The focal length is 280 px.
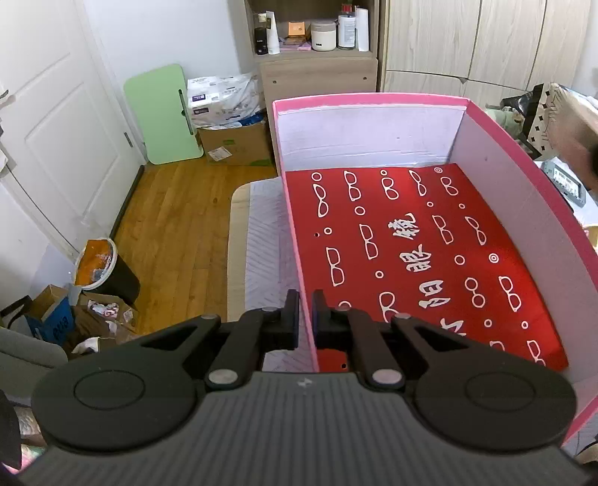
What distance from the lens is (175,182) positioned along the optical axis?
56.69 inches

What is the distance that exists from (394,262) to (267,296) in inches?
4.28

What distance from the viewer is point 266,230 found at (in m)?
0.275

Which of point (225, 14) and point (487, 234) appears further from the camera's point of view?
point (225, 14)

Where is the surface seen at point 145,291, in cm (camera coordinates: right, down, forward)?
(-67.4, 26.0, 104.5)

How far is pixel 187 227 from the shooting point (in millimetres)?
1237

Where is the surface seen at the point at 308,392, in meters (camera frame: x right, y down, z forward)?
(0.001, 0.036, 0.055)

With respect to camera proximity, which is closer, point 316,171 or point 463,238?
point 463,238

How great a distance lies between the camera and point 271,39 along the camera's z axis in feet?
2.966

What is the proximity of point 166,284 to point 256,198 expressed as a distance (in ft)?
3.130

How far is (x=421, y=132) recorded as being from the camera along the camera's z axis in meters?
0.267

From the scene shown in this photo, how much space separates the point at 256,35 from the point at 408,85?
0.638 metres

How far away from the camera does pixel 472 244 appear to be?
0.715 feet

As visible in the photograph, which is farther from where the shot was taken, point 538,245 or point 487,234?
point 487,234

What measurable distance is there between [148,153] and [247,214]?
158.2cm

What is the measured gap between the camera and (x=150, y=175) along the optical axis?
150.9 centimetres

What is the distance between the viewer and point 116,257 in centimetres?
85.5

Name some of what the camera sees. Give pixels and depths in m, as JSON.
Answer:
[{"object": "green board", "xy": [164, 111], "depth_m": 1.318}, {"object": "black bin", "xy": [108, 272], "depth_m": 0.827}, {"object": "pink box", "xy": [369, 99], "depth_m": 0.233}, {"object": "red sheet", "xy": [422, 254], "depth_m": 0.219}]
